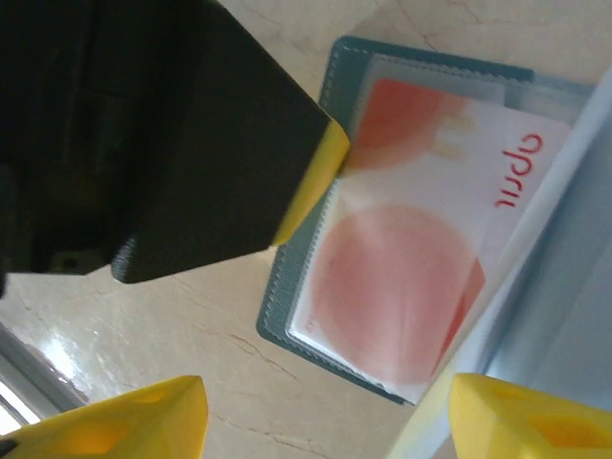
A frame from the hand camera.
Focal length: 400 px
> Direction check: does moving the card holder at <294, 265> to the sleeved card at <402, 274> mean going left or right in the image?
Right
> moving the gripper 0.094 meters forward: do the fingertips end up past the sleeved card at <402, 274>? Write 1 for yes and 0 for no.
1
